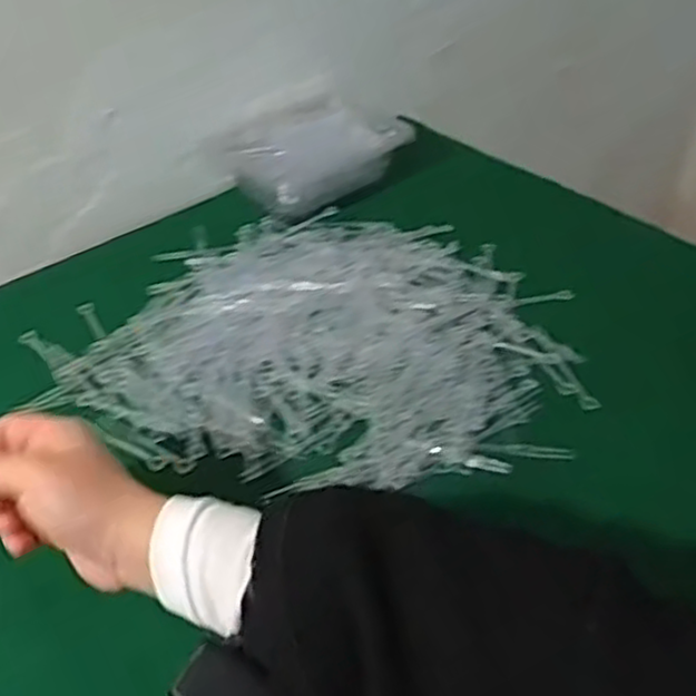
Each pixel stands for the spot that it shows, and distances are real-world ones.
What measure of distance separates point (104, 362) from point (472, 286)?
1.005 feet

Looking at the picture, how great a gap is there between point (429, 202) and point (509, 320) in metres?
0.18

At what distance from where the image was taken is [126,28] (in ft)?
2.49

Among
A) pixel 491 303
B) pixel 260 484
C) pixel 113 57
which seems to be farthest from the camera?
pixel 113 57

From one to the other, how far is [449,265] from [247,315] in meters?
0.18

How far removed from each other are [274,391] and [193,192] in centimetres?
28.9

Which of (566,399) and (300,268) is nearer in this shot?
(566,399)

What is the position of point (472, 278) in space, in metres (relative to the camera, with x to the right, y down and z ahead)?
(0.106, -0.059, 0.695)

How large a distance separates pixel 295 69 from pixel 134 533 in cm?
58.3

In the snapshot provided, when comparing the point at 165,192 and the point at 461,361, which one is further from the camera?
the point at 165,192

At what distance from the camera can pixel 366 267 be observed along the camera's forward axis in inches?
27.30

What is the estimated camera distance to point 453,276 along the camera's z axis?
69.0cm

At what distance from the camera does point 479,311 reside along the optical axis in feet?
2.17

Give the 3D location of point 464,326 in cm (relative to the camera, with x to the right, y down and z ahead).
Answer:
(9.2, -1.7, 64.6)

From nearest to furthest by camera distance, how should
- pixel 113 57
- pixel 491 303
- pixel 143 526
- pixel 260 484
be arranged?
pixel 143 526 < pixel 260 484 < pixel 491 303 < pixel 113 57

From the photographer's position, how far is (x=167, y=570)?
15.23 inches

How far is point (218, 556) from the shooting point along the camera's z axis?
1.241 ft

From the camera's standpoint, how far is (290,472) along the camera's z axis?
0.54 meters

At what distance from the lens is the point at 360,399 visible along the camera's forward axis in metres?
0.59

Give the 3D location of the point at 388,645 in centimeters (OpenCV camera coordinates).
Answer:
(1.6, 12.2, 34.2)

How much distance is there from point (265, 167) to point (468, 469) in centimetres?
34.7

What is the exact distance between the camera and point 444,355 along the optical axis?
24.29 inches

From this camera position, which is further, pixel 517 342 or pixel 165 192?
pixel 165 192
